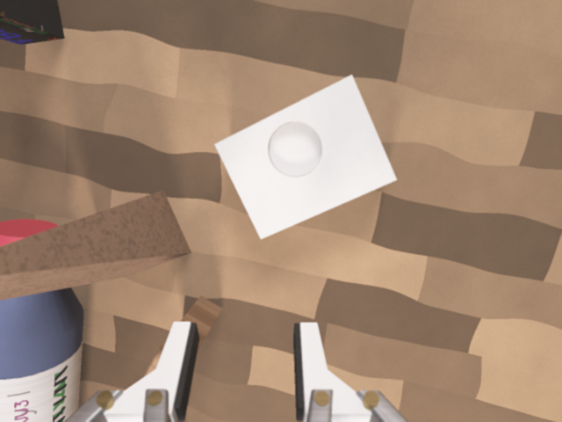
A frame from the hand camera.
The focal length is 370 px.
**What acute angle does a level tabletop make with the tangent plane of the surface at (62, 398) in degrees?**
80°

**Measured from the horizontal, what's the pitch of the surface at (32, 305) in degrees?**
54°

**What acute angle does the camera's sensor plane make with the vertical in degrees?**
76°

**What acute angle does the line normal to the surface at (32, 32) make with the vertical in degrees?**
90°

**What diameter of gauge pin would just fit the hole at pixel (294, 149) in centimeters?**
2.5 cm

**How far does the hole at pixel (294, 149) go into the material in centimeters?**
0.5 cm

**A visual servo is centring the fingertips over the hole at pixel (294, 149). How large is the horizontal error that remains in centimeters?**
6.6 cm

